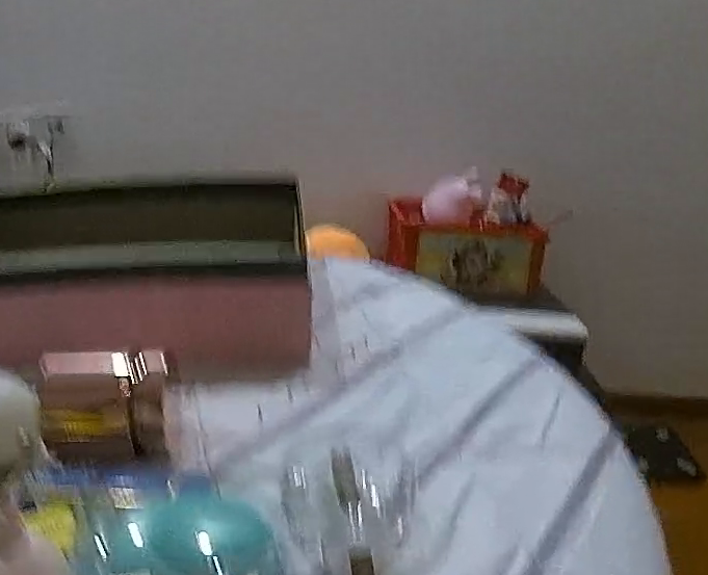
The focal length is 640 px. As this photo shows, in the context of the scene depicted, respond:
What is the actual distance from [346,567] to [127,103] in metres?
1.378

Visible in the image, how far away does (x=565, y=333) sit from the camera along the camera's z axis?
124.8cm

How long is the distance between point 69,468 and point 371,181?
1.320 meters

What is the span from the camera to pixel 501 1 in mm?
1374

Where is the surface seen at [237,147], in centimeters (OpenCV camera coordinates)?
(-25.4, -32.8, 143.4)

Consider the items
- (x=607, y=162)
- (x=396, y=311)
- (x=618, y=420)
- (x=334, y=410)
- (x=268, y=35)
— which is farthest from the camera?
(x=618, y=420)

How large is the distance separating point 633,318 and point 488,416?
5.103ft

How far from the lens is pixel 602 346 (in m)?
1.697

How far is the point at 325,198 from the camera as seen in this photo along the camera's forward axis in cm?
149.7

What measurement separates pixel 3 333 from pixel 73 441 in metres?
0.114

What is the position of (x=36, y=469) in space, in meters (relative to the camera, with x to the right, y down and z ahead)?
(-0.122, 0.066, 0.218)

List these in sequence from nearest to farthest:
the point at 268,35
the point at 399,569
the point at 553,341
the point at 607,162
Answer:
the point at 399,569 → the point at 553,341 → the point at 268,35 → the point at 607,162

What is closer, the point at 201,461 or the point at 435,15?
the point at 201,461

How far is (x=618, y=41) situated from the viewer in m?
1.423

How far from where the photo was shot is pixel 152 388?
0.783ft

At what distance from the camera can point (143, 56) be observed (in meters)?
1.336

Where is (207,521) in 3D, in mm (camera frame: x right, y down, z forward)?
(-44, 69, 179)

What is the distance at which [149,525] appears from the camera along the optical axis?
0.580 feet

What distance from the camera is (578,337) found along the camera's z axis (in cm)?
125.3

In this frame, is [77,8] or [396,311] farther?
[77,8]

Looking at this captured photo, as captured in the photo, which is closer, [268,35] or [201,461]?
[201,461]

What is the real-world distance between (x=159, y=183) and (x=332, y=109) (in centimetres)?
96.7

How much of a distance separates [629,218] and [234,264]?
1.499 meters
